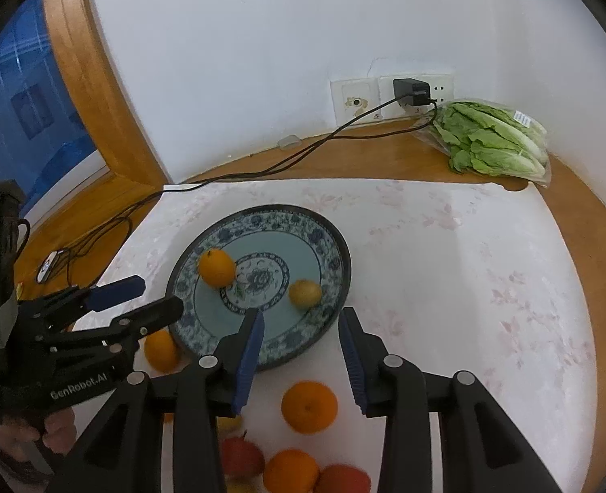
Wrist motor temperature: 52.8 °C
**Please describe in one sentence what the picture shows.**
The picture shows robotic grippers above a table bearing a patterned plate and several fruits, with a bagged leafy vegetable and a plugged-in power adapter near the wall.

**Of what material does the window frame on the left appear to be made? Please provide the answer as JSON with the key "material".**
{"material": "wood"}

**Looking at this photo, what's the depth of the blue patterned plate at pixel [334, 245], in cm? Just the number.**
21.7

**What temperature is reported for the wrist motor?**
The reported wrist motor temperature is 52.8 °C.

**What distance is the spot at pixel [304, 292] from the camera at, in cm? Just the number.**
18.2

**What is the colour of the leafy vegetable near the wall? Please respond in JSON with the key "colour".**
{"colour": "green"}

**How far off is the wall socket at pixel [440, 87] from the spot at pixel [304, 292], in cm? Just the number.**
47.8

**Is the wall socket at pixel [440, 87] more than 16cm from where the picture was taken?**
yep

